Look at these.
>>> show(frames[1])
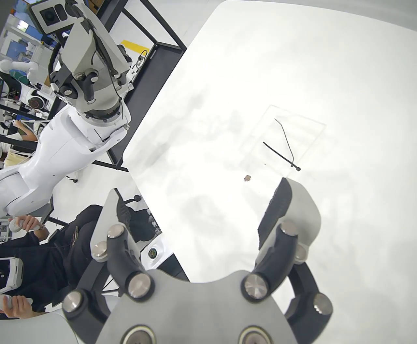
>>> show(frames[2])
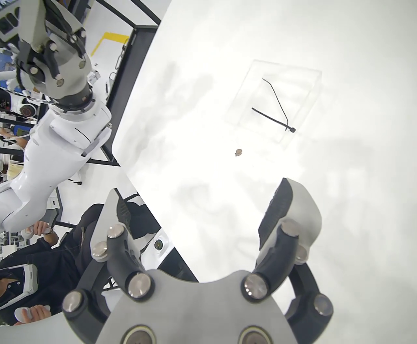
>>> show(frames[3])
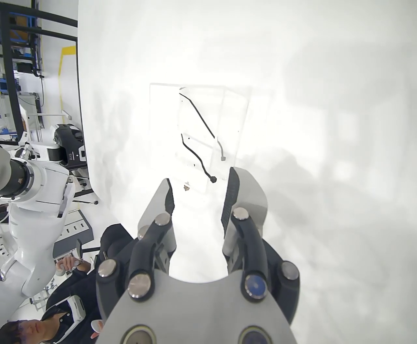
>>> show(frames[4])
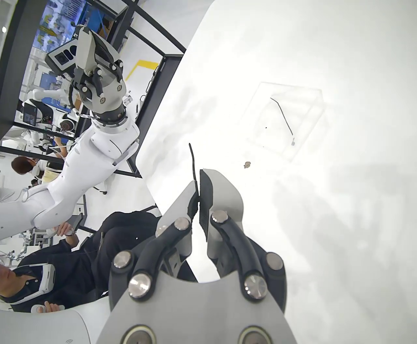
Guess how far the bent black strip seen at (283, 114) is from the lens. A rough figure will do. I'd say 0.26 meters.
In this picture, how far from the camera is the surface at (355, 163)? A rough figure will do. Roughly 0.18 meters from the viewpoint.
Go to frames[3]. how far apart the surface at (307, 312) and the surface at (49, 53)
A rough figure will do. roughly 4.26 meters
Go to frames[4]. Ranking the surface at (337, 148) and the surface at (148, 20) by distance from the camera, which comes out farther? That's the surface at (148, 20).
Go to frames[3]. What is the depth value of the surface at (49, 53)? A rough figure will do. Approximately 2.48 meters.
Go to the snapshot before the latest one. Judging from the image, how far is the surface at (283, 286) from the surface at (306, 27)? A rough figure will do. Close to 0.16 meters.
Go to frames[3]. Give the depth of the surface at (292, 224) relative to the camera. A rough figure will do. Looks like 0.15 meters.
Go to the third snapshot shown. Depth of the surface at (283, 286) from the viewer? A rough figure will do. The camera is 0.06 meters from the surface at (283, 286).
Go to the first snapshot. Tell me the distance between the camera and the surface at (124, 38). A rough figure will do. 2.41 meters or so.
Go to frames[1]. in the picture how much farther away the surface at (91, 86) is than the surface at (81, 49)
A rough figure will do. Estimated 0.04 meters.
